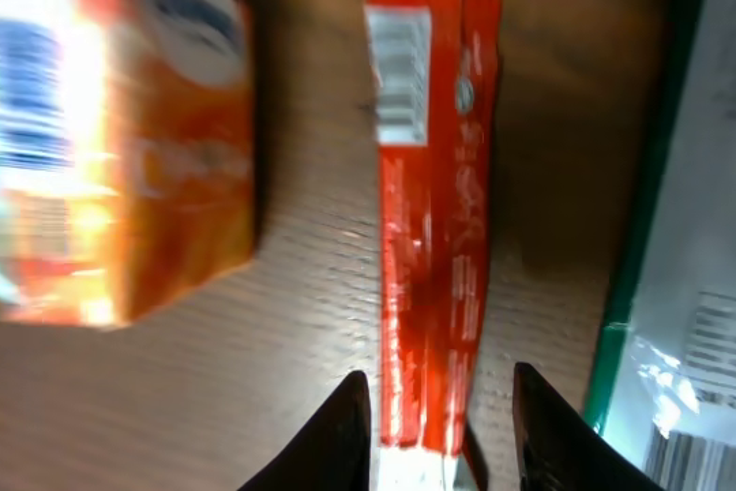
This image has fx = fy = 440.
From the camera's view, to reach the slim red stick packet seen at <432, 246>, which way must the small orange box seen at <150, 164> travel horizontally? Right.
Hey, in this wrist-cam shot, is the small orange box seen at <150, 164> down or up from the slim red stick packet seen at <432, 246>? Up.
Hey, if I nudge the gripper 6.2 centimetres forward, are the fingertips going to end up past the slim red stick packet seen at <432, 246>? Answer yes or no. Yes.
